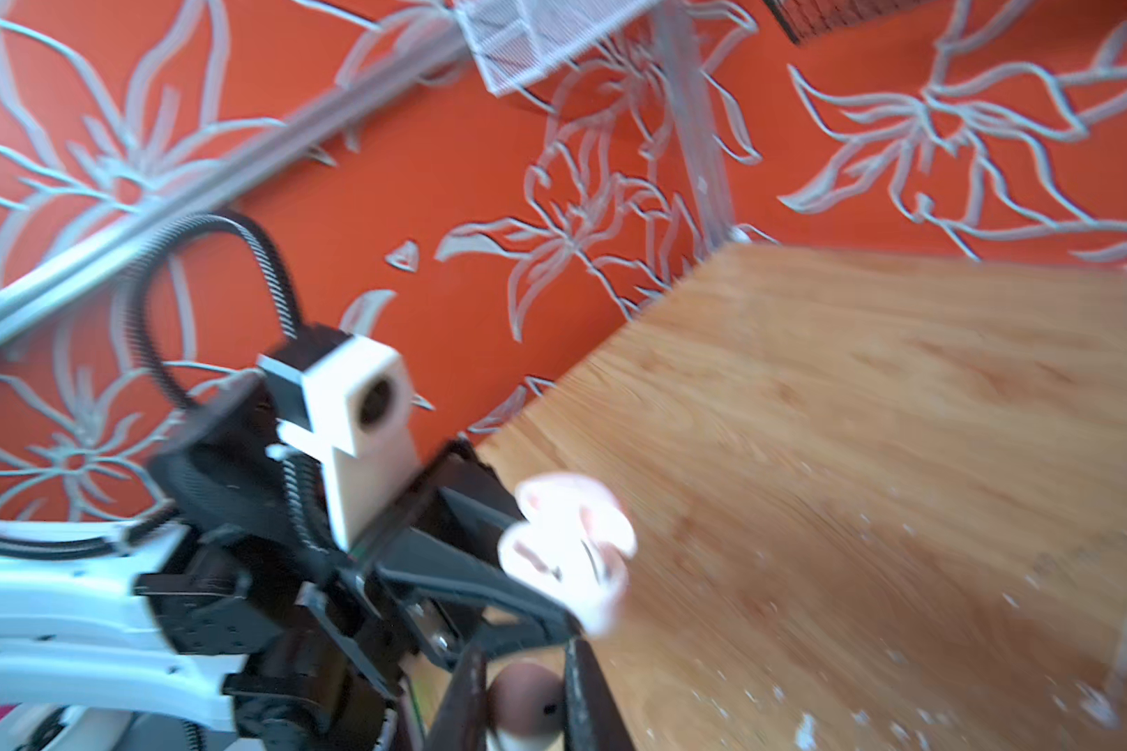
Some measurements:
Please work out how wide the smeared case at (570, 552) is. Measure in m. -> About 0.046 meters.
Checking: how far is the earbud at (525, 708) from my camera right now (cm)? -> About 8.8 centimeters.
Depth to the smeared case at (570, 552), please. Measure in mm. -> About 166 millimeters.
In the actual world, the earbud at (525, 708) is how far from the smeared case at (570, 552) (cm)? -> About 7.9 centimeters.
